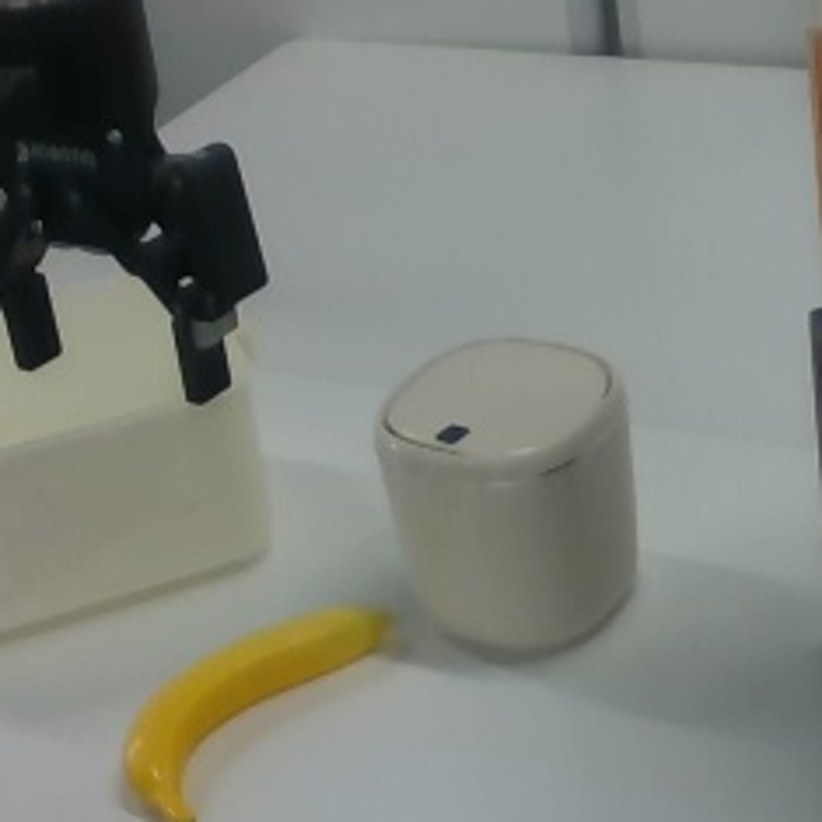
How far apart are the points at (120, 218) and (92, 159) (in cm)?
2.5
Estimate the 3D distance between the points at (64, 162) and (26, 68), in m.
0.05
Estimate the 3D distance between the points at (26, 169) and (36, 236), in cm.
2.9
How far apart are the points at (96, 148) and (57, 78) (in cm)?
3.6
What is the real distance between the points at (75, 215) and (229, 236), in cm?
6.2
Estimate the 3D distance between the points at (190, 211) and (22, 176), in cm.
7.9
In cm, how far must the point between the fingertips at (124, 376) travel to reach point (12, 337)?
5.1
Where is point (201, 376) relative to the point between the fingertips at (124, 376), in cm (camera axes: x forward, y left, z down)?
-3.5, -3.7, 0.2
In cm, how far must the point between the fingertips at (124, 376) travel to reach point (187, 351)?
5.5
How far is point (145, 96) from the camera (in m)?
0.80
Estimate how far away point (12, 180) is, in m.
0.82
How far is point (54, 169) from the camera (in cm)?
82.0
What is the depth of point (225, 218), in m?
0.80
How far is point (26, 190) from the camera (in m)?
0.82
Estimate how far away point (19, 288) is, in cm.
87.4
